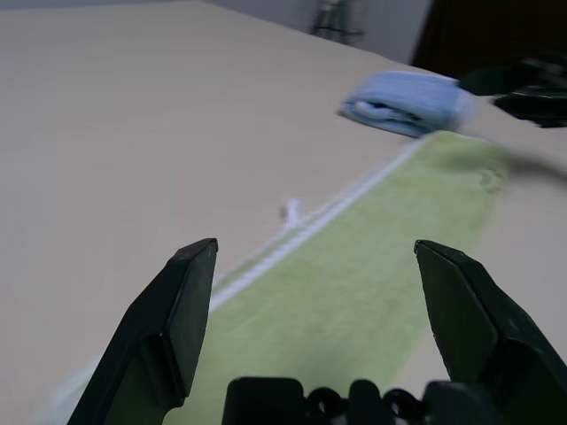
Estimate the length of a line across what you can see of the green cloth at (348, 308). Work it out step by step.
Physical size ≈ 13.8 cm
Endpoints: (292, 228), (396, 375)
Size in pixels = sqrt((396 - 292)^2 + (375 - 228)^2) = 180 px
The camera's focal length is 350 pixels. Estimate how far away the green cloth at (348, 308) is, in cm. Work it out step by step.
Depth = focal length * physical size / size in pixels = 350 * 13.8 / 180 = 26.8 cm
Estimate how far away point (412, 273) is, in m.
0.277
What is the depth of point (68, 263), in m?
0.253
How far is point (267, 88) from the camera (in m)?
0.566
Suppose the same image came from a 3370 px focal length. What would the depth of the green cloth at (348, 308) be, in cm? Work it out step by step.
Depth = focal length * physical size / size in pixels = 3370 * 13.8 / 180 = 258.4 cm
